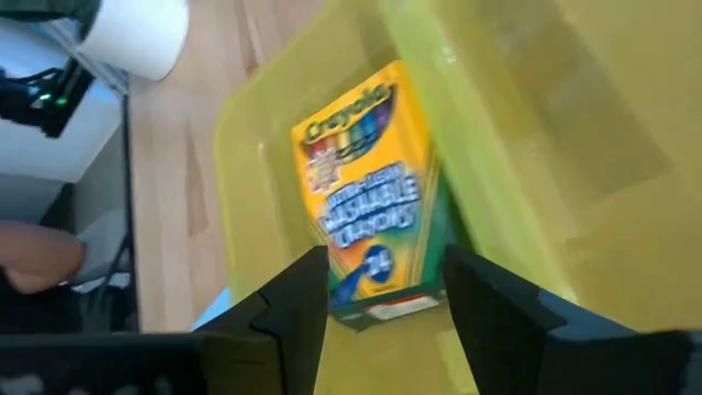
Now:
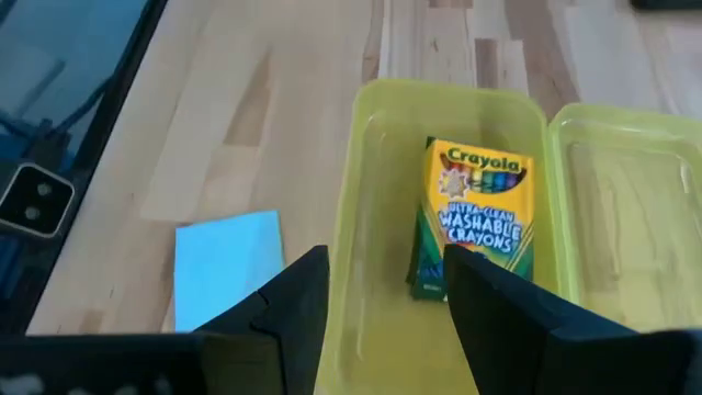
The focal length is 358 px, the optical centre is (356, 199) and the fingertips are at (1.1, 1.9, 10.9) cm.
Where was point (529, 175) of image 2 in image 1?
[401, 88]
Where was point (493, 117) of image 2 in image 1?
[375, 23]
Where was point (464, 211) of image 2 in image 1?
[345, 198]
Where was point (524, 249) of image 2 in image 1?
[432, 205]
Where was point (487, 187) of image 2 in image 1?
[359, 146]
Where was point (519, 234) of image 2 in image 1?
[416, 187]
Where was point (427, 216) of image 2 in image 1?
[313, 229]
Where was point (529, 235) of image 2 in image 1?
[432, 178]
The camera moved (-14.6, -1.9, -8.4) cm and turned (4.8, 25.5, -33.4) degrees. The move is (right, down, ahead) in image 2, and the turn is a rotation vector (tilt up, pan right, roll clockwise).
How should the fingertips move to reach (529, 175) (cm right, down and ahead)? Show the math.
Match in image 1: (401, 88)
Lens distortion: small
Without the rotation = (401, 88) rotated by (-4.8, -25.5, 33.4) degrees = (294, 115)
Disparity in x = 294 - 529 = -235 px
Pixels from centre = 294 - 356 = -62 px
Depth = (focal length · move right - pixels from centre · move ahead) / disparity = (358 · (-14.6) - (-62) · (-8.4)) / (-235) = (-5226.8 - 520.8) / (-235) = -5747.6 / (-235) = 24.5 cm
Right of the camera = (x - centre x) · depth / focal length = (529 - 356) · 24.5 / 358 = 11.8 cm
Down from the camera = (y - centre y) · depth / focal length = (175 - 199) · 24.5 / 358 = -1.6 cm
Offset = (right, down, depth) - fingertips = (11.8, -1.6, 24.5) - (1.1, 1.9, 10.9) = (10.7, -3.5, 13.6) cm
Between the fingers? no
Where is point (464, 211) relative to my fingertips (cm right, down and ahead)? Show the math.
Match in image 1: (345, 198)
Lens distortion: small
Without the rotation = (345, 198) rotated by (-4.8, -25.5, 33.4) degrees = (175, 172)
Disparity in x = 175 - 464 = -289 px
Pixels from centre = 175 - 356 = -181 px
Depth = (focal length · move right - pixels from centre · move ahead) / disparity = (358 · (-14.6) - (-181) · (-8.4)) / (-289) = (-5226.8 - 1520.4) / (-289) = -6747.2 / (-289) = 23.3 cm
Right of the camera = (x - centre x) · depth / focal length = (464 - 356) · 23.3 / 358 = 7.0 cm
Down from the camera = (y - centre y) · depth / focal length = (211 - 199) · 23.3 / 358 = 0.8 cm
Offset = (right, down, depth) - fingertips = (7.0, 0.8, 23.3) - (1.1, 1.9, 10.9) = (5.9, -1.1, 12.4) cm
Between the fingers? no
